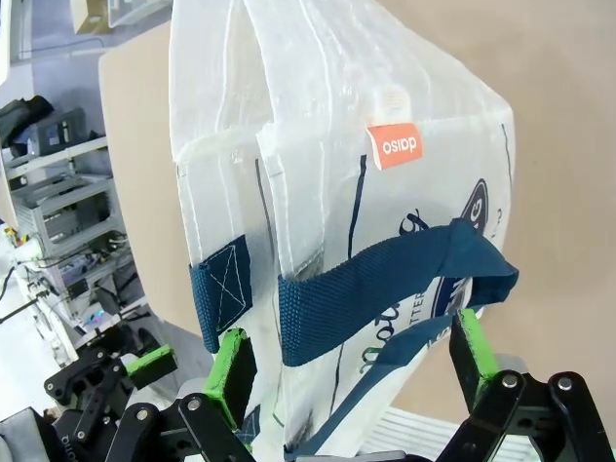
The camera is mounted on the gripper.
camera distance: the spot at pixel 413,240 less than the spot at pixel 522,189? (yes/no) yes
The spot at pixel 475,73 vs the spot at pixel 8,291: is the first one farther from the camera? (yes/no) no
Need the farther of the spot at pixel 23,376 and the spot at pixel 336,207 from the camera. the spot at pixel 23,376
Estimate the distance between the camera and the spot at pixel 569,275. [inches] 12.1 inches
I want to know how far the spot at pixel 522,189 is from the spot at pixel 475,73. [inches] 4.9 inches
